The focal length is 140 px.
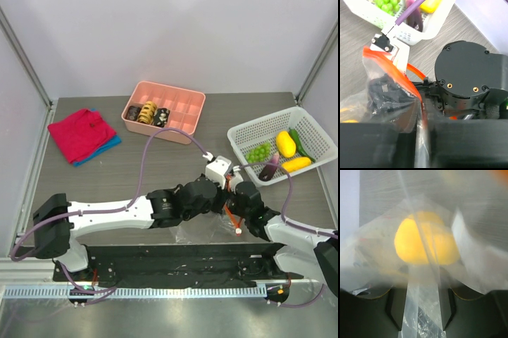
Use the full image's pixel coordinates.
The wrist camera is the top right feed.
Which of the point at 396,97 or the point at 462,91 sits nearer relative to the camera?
the point at 462,91

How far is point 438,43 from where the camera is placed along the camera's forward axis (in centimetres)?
42.4

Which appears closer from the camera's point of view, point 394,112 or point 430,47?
point 394,112

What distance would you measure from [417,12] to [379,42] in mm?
241

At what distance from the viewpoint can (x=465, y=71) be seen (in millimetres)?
118

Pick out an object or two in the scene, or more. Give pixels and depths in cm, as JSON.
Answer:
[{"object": "zip-top bag", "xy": [389, 101], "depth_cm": 16.7}]

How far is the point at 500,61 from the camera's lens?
11.5cm

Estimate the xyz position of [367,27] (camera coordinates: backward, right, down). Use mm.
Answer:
(-370, -152, -153)

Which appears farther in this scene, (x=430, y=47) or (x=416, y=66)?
(x=430, y=47)

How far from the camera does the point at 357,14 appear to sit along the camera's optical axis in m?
0.362

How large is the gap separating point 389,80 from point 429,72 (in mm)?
232

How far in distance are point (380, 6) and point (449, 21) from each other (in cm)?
22.6

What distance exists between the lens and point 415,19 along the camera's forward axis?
1.209 ft

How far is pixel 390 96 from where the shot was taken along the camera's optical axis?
166 mm

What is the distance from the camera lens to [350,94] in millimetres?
312

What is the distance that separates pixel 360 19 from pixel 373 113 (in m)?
0.306

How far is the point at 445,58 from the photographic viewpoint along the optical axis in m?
0.128

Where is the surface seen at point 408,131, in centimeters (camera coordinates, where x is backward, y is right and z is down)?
(-6.3, -0.7, 2.2)
